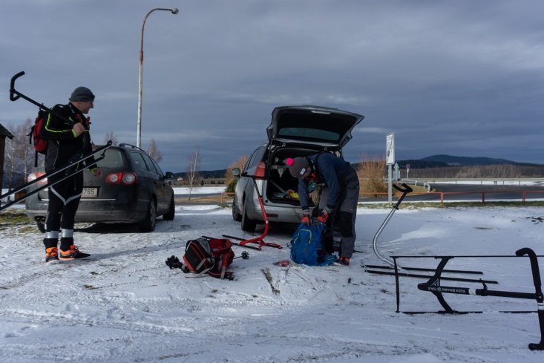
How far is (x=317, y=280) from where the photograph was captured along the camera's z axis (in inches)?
176

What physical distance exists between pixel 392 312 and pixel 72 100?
4.18 metres

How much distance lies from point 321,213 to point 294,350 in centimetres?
312

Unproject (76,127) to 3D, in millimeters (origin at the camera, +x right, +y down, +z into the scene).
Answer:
(-2198, -607, 4526)

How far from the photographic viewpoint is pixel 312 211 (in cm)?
644

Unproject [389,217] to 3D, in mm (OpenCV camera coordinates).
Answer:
(1410, 430, 4988)

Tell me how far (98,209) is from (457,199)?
23.8 metres

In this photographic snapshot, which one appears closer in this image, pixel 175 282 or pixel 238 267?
pixel 175 282

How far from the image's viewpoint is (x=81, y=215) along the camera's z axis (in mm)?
5971

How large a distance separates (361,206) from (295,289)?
12626 millimetres

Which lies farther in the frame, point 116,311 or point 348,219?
point 348,219

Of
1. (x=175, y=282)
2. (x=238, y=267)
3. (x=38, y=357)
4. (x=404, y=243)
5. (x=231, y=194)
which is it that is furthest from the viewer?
(x=231, y=194)

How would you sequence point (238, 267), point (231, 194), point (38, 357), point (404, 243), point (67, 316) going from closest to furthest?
point (38, 357) < point (67, 316) < point (238, 267) < point (404, 243) < point (231, 194)

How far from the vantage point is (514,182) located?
5753 centimetres

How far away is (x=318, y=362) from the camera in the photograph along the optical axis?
2.47 meters

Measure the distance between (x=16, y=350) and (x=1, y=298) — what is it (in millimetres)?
1249

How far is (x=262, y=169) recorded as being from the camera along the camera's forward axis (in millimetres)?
6846

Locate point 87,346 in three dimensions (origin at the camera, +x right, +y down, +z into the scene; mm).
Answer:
(-1160, 1038, 2545)

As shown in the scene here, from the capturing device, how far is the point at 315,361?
2484 millimetres

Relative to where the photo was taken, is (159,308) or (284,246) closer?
(159,308)

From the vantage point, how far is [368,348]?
2.71 metres

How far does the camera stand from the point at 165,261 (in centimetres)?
487

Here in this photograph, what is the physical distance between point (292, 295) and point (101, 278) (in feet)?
6.31
